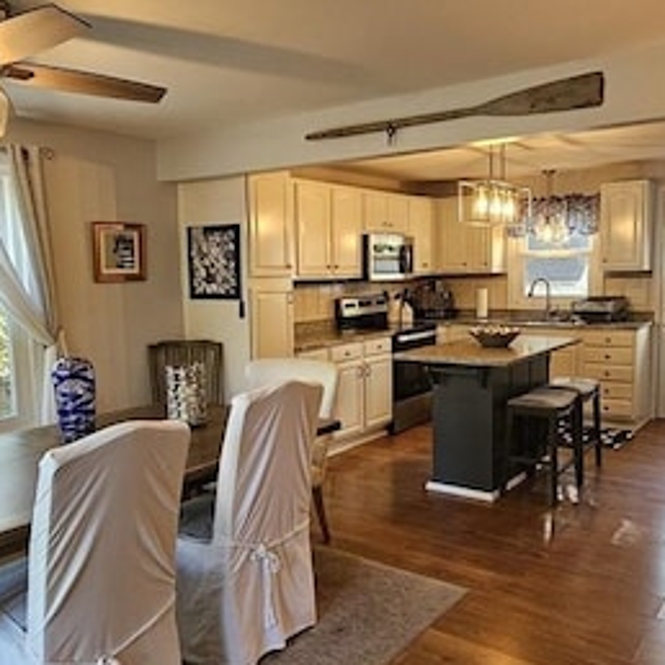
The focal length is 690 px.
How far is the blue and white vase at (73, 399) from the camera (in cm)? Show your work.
Edge pixels: (70, 356), (80, 438)
Physical size ≈ 31.7 cm
Size in pixels = √((80 − 70)² + (438 − 356)²) = 83 px
Distance = focal length × physical size / size in pixels = 690 × 31.7 / 83 = 263.5 cm
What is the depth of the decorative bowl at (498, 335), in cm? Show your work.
Edge pixels: (470, 333), (519, 335)
Physical size ≈ 30.9 cm
Size in pixels = √((519 − 470)² + (335 − 333)²) = 49 px
Distance = focal length × physical size / size in pixels = 690 × 30.9 / 49 = 435.1 cm
